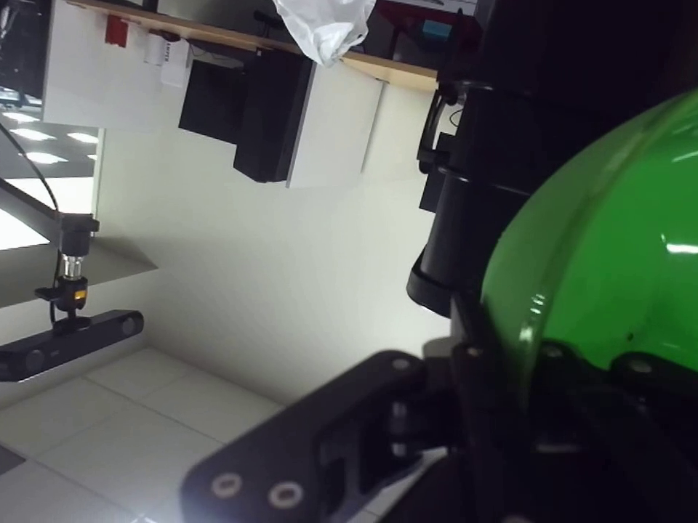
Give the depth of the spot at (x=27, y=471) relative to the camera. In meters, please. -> Approx. 2.476m.
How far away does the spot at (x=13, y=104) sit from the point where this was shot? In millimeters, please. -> Approx. 3142mm.
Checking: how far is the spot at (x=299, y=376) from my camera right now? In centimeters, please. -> Approx. 303.3cm.
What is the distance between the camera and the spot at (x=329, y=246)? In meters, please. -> Approx. 2.773m.
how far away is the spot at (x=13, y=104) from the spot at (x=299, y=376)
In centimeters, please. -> Approx. 220.6cm.
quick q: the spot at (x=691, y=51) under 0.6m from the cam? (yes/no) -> Yes.
